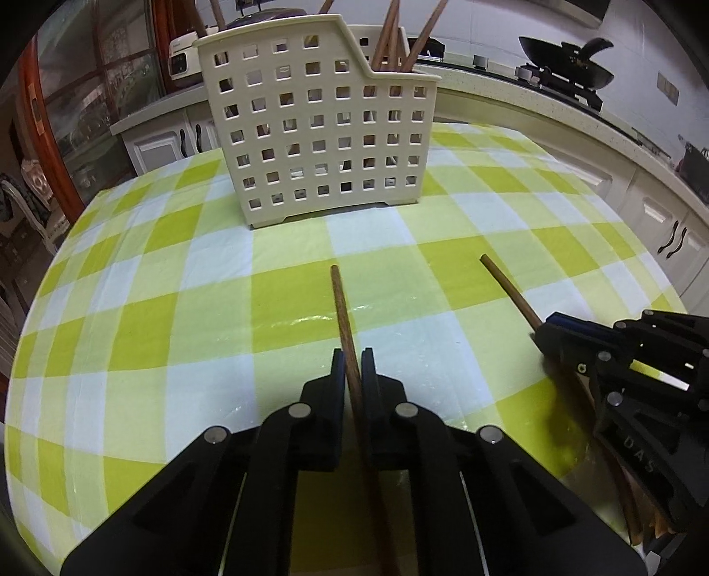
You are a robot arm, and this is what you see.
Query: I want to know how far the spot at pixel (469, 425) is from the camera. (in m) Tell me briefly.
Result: 0.110 meters.
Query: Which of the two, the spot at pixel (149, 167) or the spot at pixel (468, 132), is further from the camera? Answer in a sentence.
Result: The spot at pixel (149, 167) is further away.
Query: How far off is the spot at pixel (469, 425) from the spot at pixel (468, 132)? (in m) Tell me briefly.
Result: Approximately 0.415 meters.
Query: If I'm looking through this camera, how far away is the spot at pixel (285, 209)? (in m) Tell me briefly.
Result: 0.193 meters.
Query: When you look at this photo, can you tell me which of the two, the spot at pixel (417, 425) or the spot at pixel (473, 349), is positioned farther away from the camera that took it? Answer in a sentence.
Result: The spot at pixel (473, 349) lies farther out.
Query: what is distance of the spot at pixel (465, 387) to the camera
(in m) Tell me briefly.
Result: Roughly 0.122 meters from the viewpoint.
